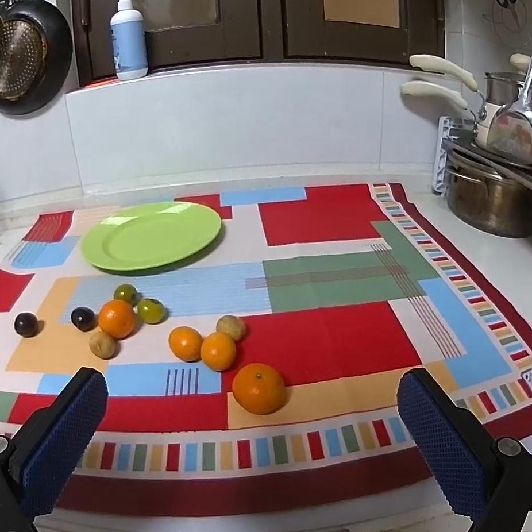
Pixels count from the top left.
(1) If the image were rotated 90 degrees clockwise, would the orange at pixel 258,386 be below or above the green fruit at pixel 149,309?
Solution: below
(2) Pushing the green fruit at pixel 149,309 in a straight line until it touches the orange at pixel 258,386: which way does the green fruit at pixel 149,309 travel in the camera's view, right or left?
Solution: right
